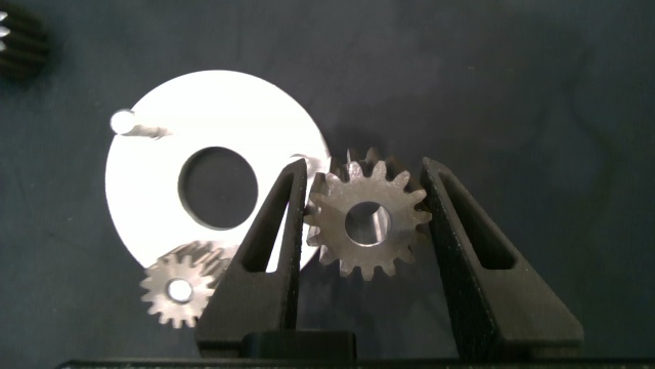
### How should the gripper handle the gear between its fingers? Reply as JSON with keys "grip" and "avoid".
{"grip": "steady, moderate force on opposite sides", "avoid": "twisting it or knocking the teeth"}

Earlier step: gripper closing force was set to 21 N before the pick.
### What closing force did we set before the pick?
The closing force was set to 21 N.

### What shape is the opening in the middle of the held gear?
Round

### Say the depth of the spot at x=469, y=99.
19.6 cm

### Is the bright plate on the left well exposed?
No, it's overexposed

